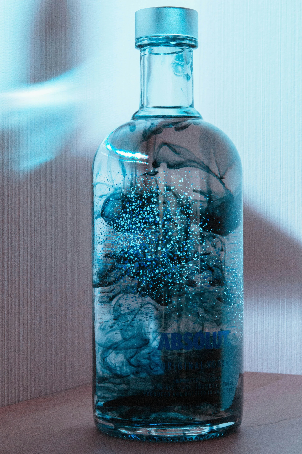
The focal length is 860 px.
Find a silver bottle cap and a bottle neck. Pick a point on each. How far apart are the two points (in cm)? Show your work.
Silver bottle cap: pixel (166, 22), depth ≈ 49.1 cm
Bottle neck: pixel (166, 82), depth ≈ 51.1 cm
Gap in the image plane ≈ 3.1 cm
Depth gap = 51.1 − 49.1 = 2.0 cm
Distance = √(gap in the image plane² + depth gap²) = √(3.1² + 2.0²) = 3.7 cm
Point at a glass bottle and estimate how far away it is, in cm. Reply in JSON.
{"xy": [169, 255], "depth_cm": 47.3}
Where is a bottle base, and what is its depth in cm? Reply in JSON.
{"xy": [166, 431], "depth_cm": 46.2}
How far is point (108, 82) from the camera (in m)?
0.649
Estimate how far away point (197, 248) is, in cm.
47.8
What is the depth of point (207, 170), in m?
0.486
